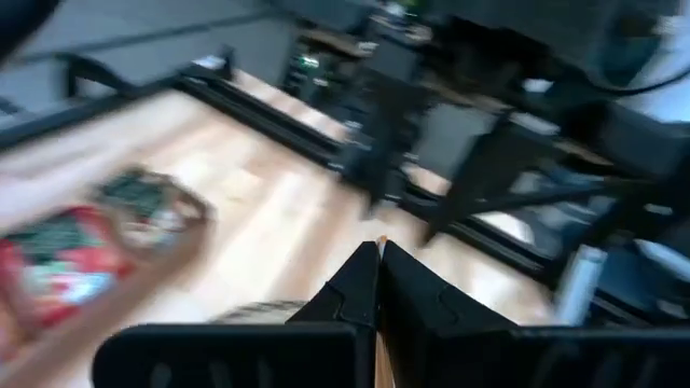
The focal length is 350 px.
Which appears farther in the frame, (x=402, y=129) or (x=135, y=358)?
(x=402, y=129)

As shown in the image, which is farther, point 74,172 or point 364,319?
point 74,172

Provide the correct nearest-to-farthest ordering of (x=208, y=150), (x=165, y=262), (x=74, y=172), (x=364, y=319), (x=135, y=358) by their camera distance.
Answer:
(x=135, y=358) < (x=364, y=319) < (x=165, y=262) < (x=74, y=172) < (x=208, y=150)

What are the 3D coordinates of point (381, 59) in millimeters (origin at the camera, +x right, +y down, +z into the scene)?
(16, -66, 166)

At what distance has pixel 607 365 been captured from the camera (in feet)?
0.116

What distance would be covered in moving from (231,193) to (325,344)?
1.471 ft

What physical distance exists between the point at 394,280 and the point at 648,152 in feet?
0.509

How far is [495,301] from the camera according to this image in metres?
0.511

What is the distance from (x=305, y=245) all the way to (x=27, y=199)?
28.6 cm

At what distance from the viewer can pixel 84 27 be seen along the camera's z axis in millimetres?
2151

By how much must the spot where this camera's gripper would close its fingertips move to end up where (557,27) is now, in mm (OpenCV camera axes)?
(63, -78, 11)

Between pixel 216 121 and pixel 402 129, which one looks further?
pixel 216 121

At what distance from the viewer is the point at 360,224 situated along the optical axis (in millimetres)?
516

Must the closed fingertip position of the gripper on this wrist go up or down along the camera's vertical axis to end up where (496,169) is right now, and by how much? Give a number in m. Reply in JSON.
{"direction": "up", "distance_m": 0.033}

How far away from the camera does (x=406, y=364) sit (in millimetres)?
72

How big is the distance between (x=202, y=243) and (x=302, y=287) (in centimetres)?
11.7

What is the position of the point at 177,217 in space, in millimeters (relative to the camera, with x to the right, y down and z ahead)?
(-164, 19, 336)

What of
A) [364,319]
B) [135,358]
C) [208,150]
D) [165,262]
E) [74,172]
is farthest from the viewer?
[208,150]

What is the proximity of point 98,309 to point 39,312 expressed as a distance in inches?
1.29

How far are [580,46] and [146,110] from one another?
54.8 centimetres

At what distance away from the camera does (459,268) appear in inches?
21.14

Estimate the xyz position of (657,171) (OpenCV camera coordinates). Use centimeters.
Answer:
(14.4, -1.2, 16.1)

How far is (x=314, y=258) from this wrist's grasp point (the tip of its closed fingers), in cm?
33.0

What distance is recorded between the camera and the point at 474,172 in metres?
0.179

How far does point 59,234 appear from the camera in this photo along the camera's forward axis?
25.3 centimetres

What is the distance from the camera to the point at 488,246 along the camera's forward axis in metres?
0.592

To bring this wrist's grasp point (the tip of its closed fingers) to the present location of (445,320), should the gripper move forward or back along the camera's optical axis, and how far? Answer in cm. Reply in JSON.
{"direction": "back", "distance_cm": 5.0}
